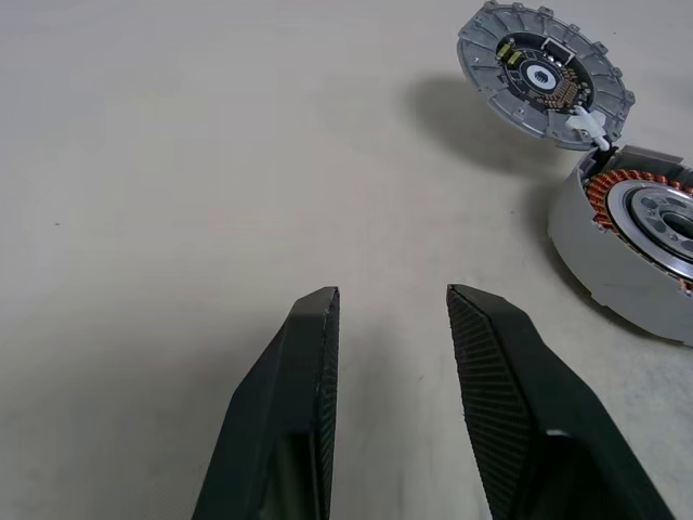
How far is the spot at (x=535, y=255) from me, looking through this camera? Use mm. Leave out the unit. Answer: 175
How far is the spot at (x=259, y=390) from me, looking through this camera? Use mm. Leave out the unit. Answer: 69
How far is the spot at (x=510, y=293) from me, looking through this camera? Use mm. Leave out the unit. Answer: 159
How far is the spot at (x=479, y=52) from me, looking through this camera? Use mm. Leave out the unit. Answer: 192
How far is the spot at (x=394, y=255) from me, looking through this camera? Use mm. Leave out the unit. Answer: 162
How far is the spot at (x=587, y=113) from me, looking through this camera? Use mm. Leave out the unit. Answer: 196
